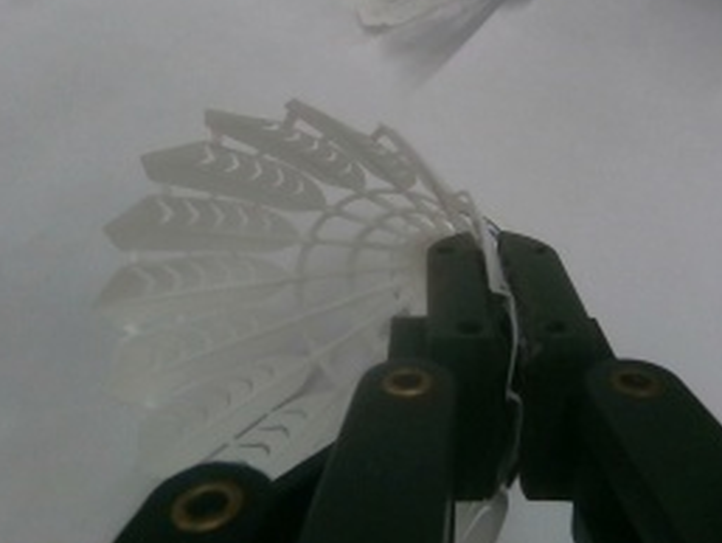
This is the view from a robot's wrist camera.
I'd like the distance from the camera to the shuttlecock at 254,260.
a) 13.6 centimetres
b) 7.2 centimetres
a) 13.6 centimetres
Depth of point 523,296 from the viewer?
a) 5.3 centimetres
b) 3.2 centimetres
c) 14.5 centimetres
d) 8.7 centimetres
d) 8.7 centimetres
Give me the depth of point 57,265.
a) 7.3 centimetres
b) 14.1 centimetres
b) 14.1 centimetres
How much is the distance from the shuttlecock at 254,260 to point 217,144?
a) 3.1 centimetres
b) 6.3 centimetres
a) 3.1 centimetres
Is point 217,144 more in the foreground than point 507,445?
a) No
b) Yes
a) No
Checking: how far is point 338,82 from my camera right now?
a) 18.6 centimetres
b) 6.0 centimetres
c) 10.6 centimetres
a) 18.6 centimetres
How far away from the viewer does point 577,533 sit?
a) 2.8 centimetres
b) 4.5 centimetres
c) 12.0 centimetres
d) 7.4 centimetres
d) 7.4 centimetres
How far from point 577,533 is point 523,296?
a) 3.2 centimetres
b) 5.4 centimetres
a) 3.2 centimetres
